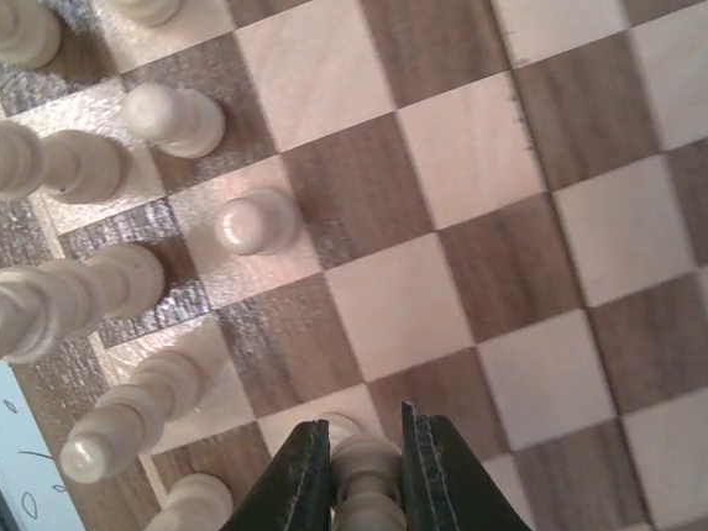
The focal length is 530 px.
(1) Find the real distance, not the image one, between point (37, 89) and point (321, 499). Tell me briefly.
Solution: roughly 117 millimeters
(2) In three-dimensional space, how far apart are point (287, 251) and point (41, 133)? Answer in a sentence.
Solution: That's roughly 66 millimeters.
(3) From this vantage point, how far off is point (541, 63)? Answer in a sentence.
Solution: I'd estimate 124 millimeters.
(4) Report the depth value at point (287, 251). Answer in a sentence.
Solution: It's 132 millimeters away.
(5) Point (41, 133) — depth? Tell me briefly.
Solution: Roughly 130 millimeters.
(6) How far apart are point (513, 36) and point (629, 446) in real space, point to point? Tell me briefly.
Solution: 107 millimeters or so.
